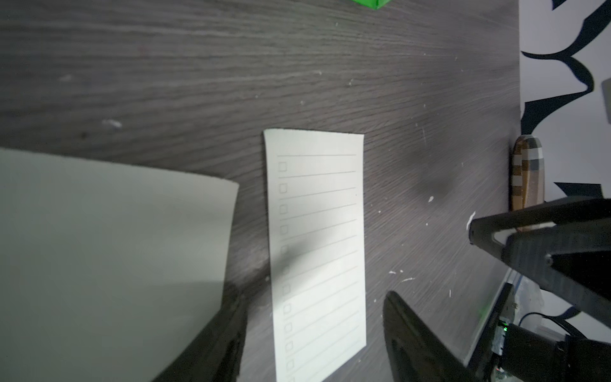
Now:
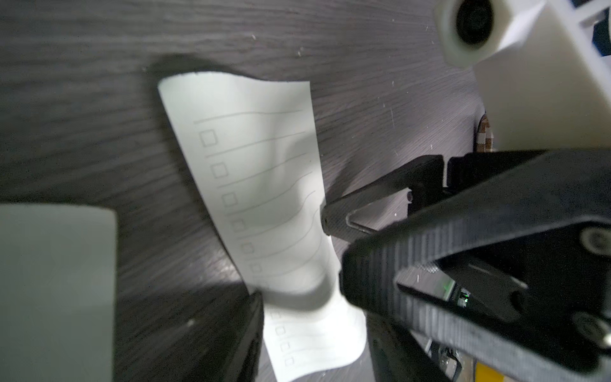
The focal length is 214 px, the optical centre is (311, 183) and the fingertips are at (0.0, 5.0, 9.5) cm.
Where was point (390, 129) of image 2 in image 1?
[422, 145]
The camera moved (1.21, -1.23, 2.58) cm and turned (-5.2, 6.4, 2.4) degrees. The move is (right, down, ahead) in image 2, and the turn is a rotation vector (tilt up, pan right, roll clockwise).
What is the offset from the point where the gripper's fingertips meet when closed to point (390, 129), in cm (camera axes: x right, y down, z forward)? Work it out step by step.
Match in image 1: (422, 145)
Lens distortion: small
Corrected for the turn = (422, 145) rotated by (5.2, -6.4, -2.4) degrees = (393, 123)
Shift in y = 123 - 129 = -6 px, too small to triangulate
Depth by eye ≈ 16.1 cm
Right of the camera ≈ 5.9 cm
Down from the camera ≈ -3.8 cm
Offset = (right, down, depth) - fingertips = (5.9, -3.8, 16.1) - (0.0, 5.0, 9.5) = (5.9, -8.8, 6.6) cm
Between the fingers? no
